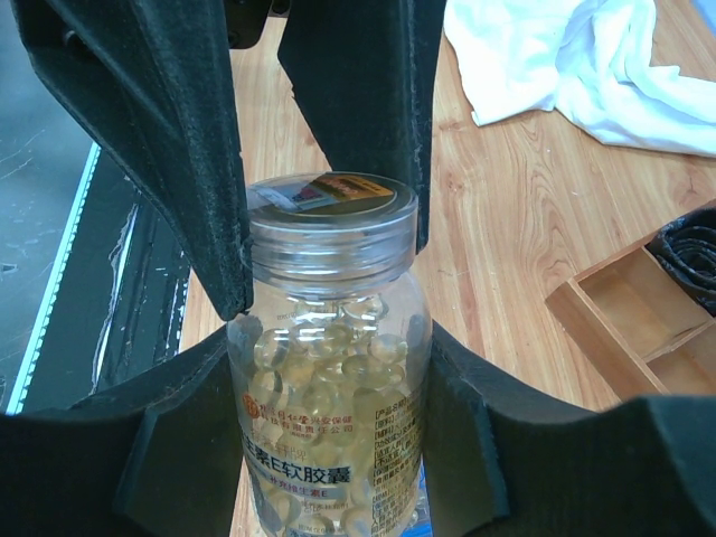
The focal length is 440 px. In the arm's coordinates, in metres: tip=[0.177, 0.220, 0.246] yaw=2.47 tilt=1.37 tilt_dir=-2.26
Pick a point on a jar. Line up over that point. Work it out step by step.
Jar: at (329, 352)
Going straight down, the gripper lands at: (335, 322)
Offset right in the picture: about -0.003 m
Offset up in the picture: about -0.027 m
Picture right, in the arm's axes = (cos(yaw), sin(yaw)) = (cos(2.47), sin(2.47)) = (-0.783, 0.622)
Picture up, in the arm's axes = (-sin(yaw), cos(yaw)) = (-0.622, -0.783)
Move = offset right * picture right + offset up * picture up = -0.003 * (-0.783, 0.622) + (-0.027) * (-0.622, -0.783) = (0.019, 0.019) m
Target = tip + move = (0.177, 0.220) + (0.019, 0.019) = (0.196, 0.239) m
Distance to move = sqrt(0.019^2 + 0.019^2) = 0.027 m
Lined up to begin with (within 0.02 m)? 0.027 >= 0.02, so no
